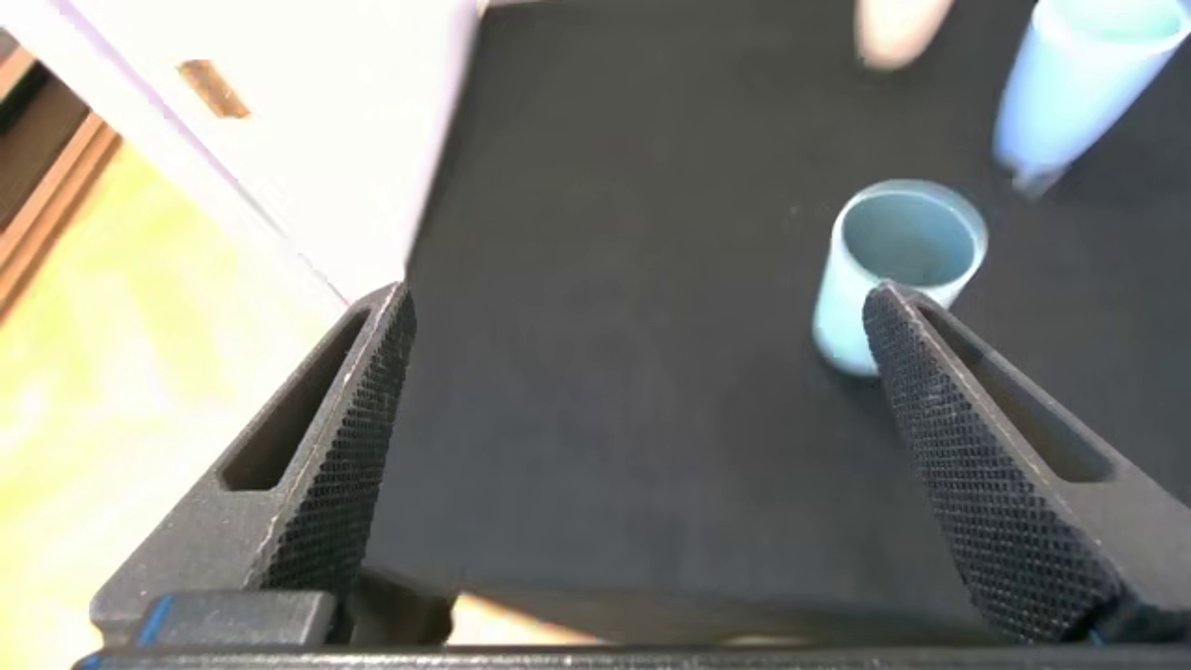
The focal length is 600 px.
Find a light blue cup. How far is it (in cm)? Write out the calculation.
Location: (907, 231)
Edge pixels: (813, 338), (957, 195)
Apparent size = sqrt((957 - 813)^2 + (338 - 195)^2) = 203 px
Actual size: about 11.6 cm
Depth = focal length * actual size / apparent size = 600 * 11.6 / 203 = 34.3 cm
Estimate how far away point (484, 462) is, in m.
0.389
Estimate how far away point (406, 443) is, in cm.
40.6
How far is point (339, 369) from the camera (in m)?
0.103
